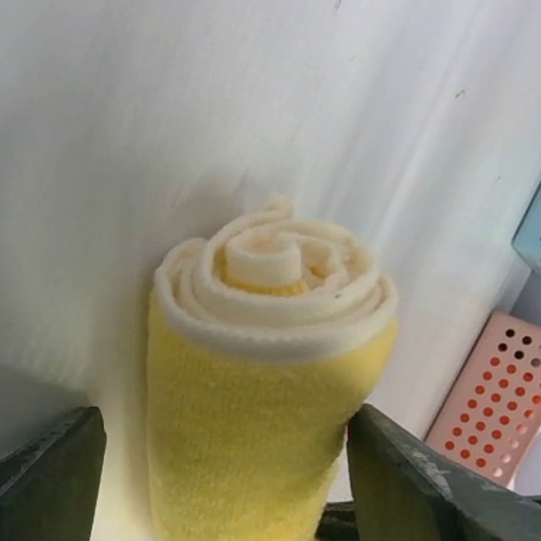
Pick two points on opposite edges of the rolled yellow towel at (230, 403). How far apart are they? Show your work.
Real size ~ 4.8 cm
Edge pixels: (146, 400), (358, 409)
Size in pixels = sqrt((358 - 146)**2 + (409 - 400)**2) = 212 px
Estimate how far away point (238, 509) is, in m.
0.14
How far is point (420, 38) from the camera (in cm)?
20.4
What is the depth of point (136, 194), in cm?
12.8
